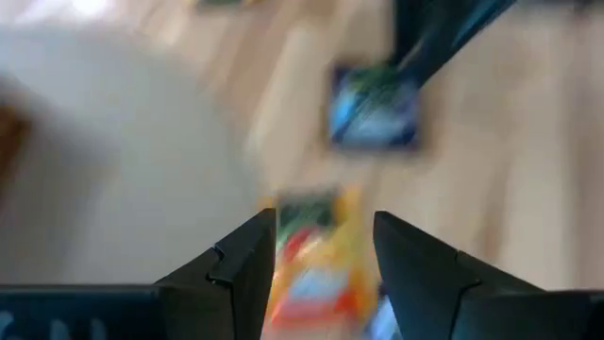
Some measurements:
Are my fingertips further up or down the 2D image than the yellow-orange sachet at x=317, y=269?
The fingertips are further up in the 2D image.
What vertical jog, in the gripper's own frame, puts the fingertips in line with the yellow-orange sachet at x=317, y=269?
Go 6.3 centimeters down.
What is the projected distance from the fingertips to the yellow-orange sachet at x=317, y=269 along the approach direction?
Something like 5.7 centimeters.
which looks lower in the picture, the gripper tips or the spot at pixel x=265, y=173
The gripper tips are lower in the picture.
